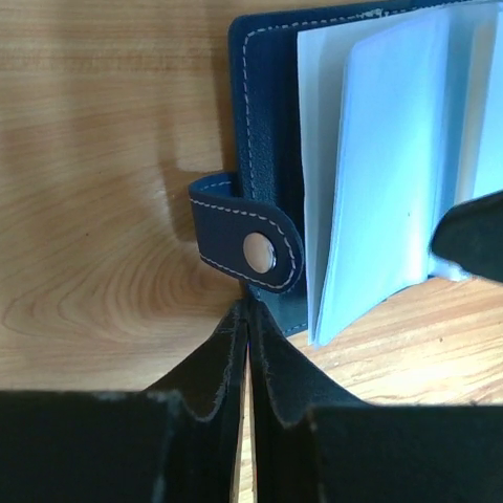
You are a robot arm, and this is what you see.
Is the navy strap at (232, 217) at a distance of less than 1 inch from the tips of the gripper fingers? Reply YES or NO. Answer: NO
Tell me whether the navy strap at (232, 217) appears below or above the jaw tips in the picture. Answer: above
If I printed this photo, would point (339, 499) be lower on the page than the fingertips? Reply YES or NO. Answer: YES
